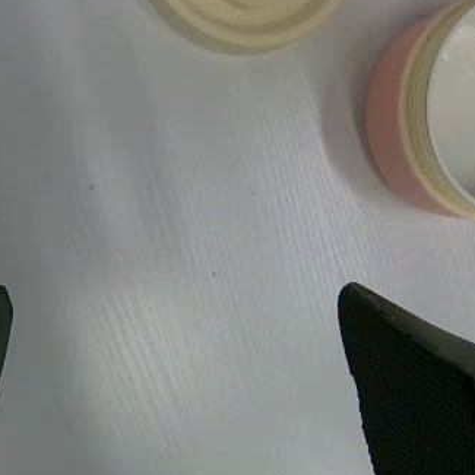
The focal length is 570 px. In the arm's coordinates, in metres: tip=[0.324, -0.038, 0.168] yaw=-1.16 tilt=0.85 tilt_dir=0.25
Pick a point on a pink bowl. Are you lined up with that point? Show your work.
Pink bowl: pixel (383, 116)
Spot straight below the gripper: (122, 254)
Gap right in the picture ≈ 0.133 m
Gap up in the picture ≈ 0.070 m
Picture right, in the arm's axes = (cos(yaw), sin(yaw)) = (cos(-1.16), sin(-1.16)) = (0.399, -0.917)
Picture up, in the arm's axes = (-sin(yaw), cos(yaw)) = (0.917, 0.399)
Move = gap right × picture right + gap up × picture up = 0.133 × (0.399, -0.917) + 0.070 × (0.917, 0.399) = (0.117, -0.094) m
Goal = tip + move = (0.324, -0.038) + (0.117, -0.094) = (0.441, -0.132) m
Distance to move = √(0.117² + (-0.094)²) = 0.150 m
Lined up (within 0.02 m)? 0.150 ≥ 0.02, so no
